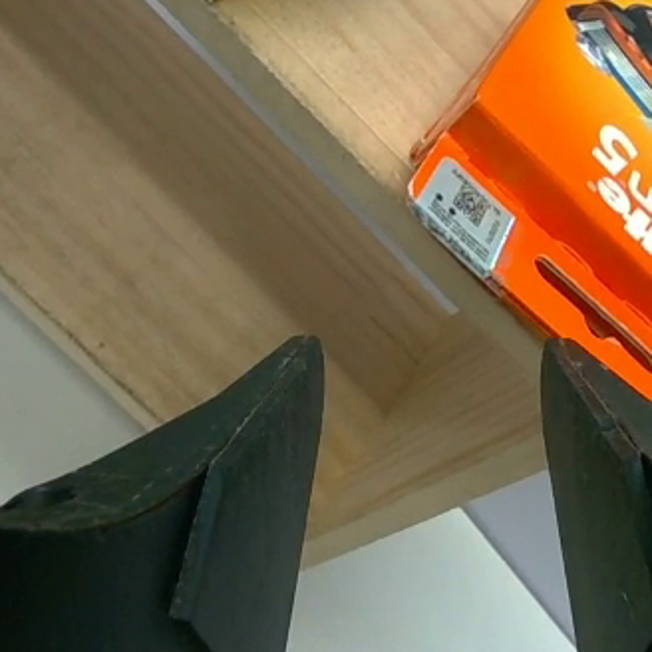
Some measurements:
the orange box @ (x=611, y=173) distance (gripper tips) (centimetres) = 6.1
